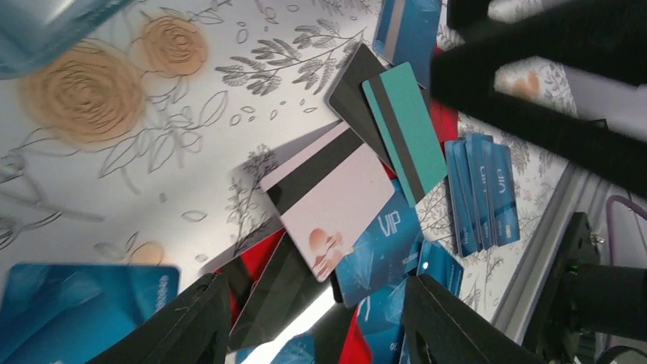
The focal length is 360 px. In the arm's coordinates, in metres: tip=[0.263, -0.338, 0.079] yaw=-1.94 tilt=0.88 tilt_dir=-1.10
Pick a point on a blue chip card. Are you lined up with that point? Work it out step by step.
Blue chip card: at (382, 257)
Where the gripper would land if it went straight down: (210, 269)
Gap right in the image ≈ 0.093 m
Gap up in the image ≈ 0.002 m
Image right, in the arm's axes = (cos(yaw), sin(yaw)) = (cos(-1.94), sin(-1.94)) = (-0.361, -0.933)
Image up, in the arm's axes = (-sin(yaw), cos(yaw)) = (0.933, -0.361)
Move = gap right · image right + gap up · image up = 0.093 · (-0.361, -0.933) + 0.002 · (0.933, -0.361) = (-0.032, -0.087) m
Target = tip + move = (0.263, -0.338) + (-0.032, -0.087) = (0.231, -0.425) m
Distance to move = √((-0.032)² + (-0.087)²) = 0.093 m
Lined up (within 0.02 m)? 0.093 ≥ 0.02, so no
